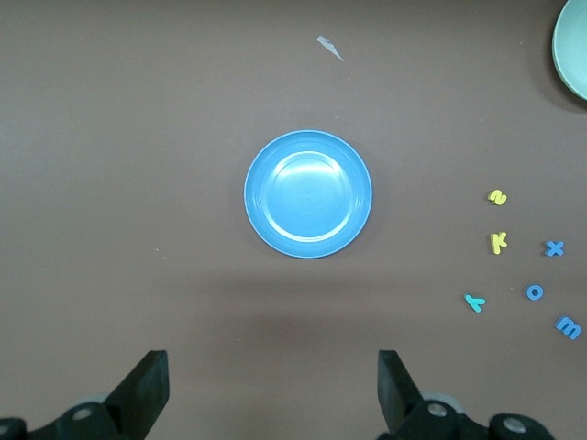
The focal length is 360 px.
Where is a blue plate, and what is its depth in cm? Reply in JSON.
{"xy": [308, 192], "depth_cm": 56.3}
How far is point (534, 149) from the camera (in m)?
0.557
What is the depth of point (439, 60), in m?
0.552
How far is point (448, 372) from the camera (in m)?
0.588
